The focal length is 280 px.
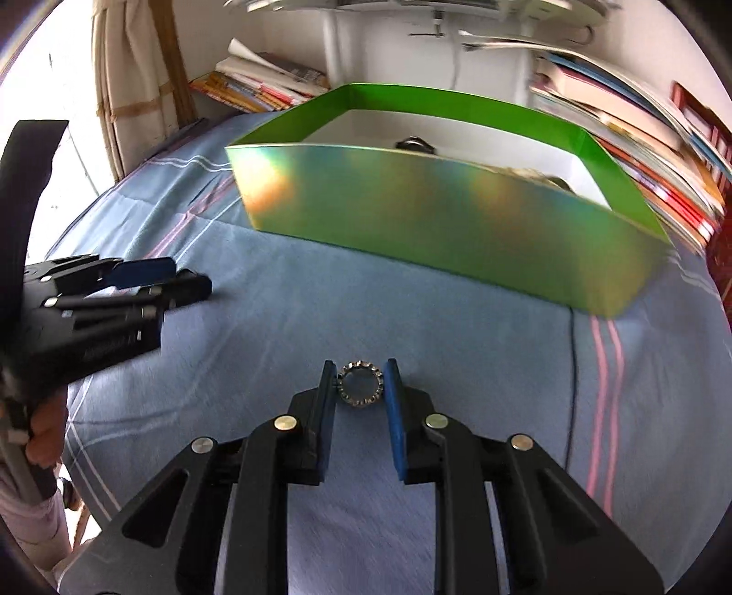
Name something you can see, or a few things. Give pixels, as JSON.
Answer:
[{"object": "pale curtain", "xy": [131, 73]}, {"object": "thin dark cord", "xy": [574, 389]}]

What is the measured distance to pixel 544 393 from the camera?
4.53 inches

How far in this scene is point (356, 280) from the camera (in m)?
0.167

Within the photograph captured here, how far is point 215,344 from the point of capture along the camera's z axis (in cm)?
14.5

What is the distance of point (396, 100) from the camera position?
0.254 metres

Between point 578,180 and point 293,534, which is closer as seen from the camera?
point 293,534

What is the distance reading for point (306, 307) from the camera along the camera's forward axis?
158 mm

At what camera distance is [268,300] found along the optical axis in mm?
162

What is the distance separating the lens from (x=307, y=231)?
0.602 ft

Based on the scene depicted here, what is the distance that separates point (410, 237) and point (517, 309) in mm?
76

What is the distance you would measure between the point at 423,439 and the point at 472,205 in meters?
0.105

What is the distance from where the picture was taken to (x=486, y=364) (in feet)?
0.425

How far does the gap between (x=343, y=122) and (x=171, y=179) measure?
0.830ft

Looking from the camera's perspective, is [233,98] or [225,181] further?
[233,98]

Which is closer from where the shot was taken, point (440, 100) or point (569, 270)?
point (569, 270)

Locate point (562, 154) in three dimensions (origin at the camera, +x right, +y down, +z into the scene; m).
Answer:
(0.219, -0.156, 0.219)

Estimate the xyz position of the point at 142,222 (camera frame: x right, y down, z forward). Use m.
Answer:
(-0.254, -0.086, 0.243)

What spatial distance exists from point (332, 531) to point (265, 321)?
0.376 ft
